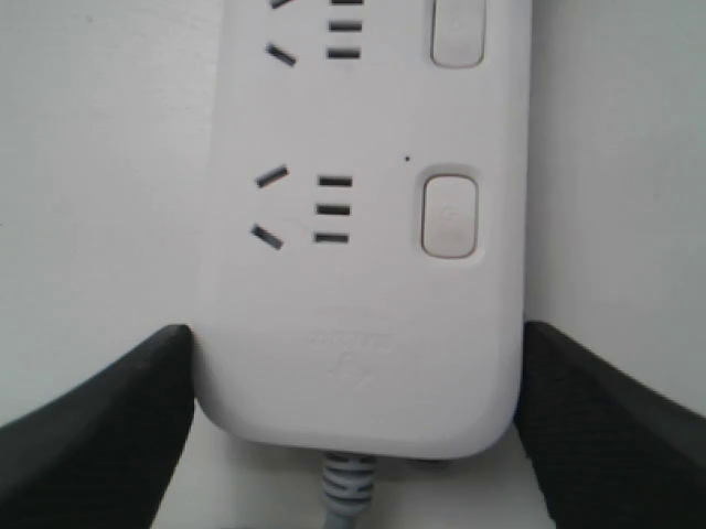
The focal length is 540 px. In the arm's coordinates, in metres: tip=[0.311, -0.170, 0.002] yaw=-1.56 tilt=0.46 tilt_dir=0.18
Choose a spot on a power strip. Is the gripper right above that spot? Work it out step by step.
Power strip: at (359, 320)
Going straight down, the gripper lands at: (358, 384)
Error right in the image ≈ 0.001 m
Error up in the image ≈ 0.015 m
Image right, in the arm's axes = (cos(yaw), sin(yaw)) = (cos(-1.56), sin(-1.56)) = (0.011, -1.000)
Image up, in the arm's axes = (-sin(yaw), cos(yaw)) = (1.000, 0.011)
Move = error right · image right + error up · image up = 0.001 · (0.011, -1.000) + 0.015 · (1.000, 0.011) = (0.015, -0.001) m
Target = tip + move = (0.311, -0.170) + (0.015, -0.001) = (0.326, -0.171) m
Length of the move = √(0.015² + (-0.001)²) = 0.015 m
Lined up (within 0.02 m)? 0.015 < 0.02, so yes
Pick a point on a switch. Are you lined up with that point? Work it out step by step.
Switch: at (459, 19)
Going straight down, the gripper lands at: (358, 384)
Error right in the image ≈ 0.023 m
Error up in the image ≈ 0.081 m
Image right, in the arm's axes = (cos(yaw), sin(yaw)) = (cos(-1.56), sin(-1.56)) = (0.011, -1.000)
Image up, in the arm's axes = (-sin(yaw), cos(yaw)) = (1.000, 0.011)
Move = error right · image right + error up · image up = 0.023 · (0.011, -1.000) + 0.081 · (1.000, 0.011) = (0.081, -0.022) m
Target = tip + move = (0.311, -0.170) + (0.081, -0.022) = (0.392, -0.192) m
Length of the move = √(0.081² + (-0.022)²) = 0.084 m
Lined up (within 0.02 m)? 0.084 ≥ 0.02, so no
